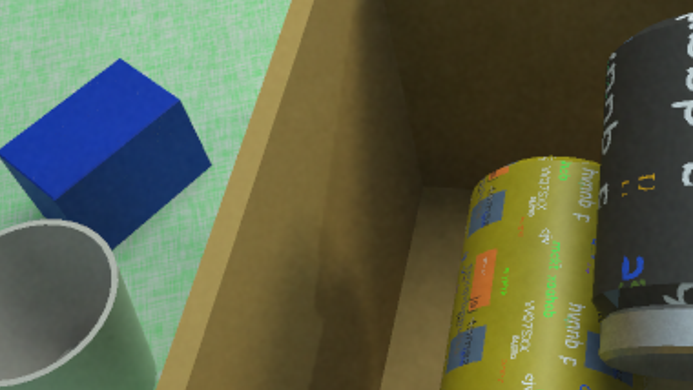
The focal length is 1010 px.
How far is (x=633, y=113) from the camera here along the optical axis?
12.56 inches

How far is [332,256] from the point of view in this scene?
1.390 ft

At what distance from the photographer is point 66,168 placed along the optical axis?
56.9 cm

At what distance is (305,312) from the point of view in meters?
0.393

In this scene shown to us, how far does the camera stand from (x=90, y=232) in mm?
503

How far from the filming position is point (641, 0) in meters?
0.440

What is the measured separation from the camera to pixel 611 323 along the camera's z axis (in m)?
0.314
